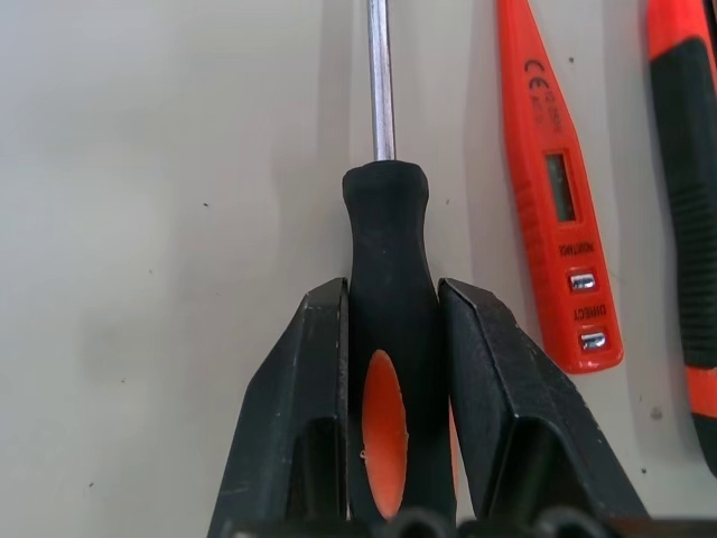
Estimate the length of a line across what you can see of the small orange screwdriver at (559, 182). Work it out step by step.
Physical size ≈ 1.7 cm
Endpoints: (514, 192), (587, 177)
Size in the image = √((587 − 514)² + (192 − 177)²) = 75 px
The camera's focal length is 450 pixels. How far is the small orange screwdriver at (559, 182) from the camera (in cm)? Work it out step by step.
Depth = focal length × physical size ÷ size in the image = 450 × 1.7 ÷ 75 = 10.2 cm
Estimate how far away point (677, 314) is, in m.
0.119
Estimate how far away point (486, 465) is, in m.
0.067
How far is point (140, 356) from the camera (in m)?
0.097
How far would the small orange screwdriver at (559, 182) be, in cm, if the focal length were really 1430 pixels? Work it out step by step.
Depth = focal length × physical size ÷ size in the image = 1430 × 1.7 ÷ 75 = 32.4 cm
